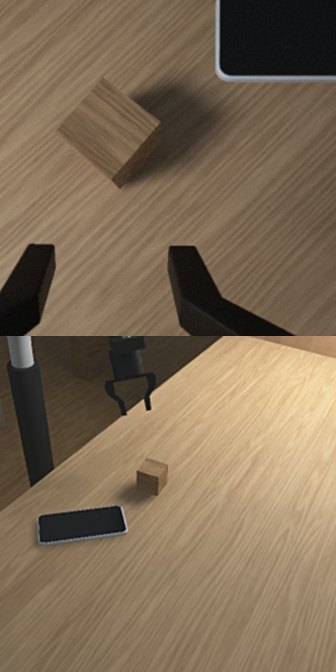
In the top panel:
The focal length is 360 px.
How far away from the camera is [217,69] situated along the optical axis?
0.28 metres

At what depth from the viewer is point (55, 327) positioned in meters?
0.25

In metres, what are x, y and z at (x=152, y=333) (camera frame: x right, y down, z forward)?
(-0.012, 0.112, 0.249)

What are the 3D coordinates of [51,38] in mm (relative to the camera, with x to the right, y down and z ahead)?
(-99, -110, 285)

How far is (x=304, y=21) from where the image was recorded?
0.28 metres

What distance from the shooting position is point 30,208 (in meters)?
0.26

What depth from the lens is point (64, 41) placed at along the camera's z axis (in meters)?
0.28

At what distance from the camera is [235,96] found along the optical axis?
280 mm

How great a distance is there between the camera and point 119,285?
253 millimetres

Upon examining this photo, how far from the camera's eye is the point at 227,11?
0.928ft

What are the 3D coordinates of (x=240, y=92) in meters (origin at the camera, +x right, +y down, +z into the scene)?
(0.053, -0.058, 0.280)

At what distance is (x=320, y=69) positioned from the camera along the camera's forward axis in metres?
0.28
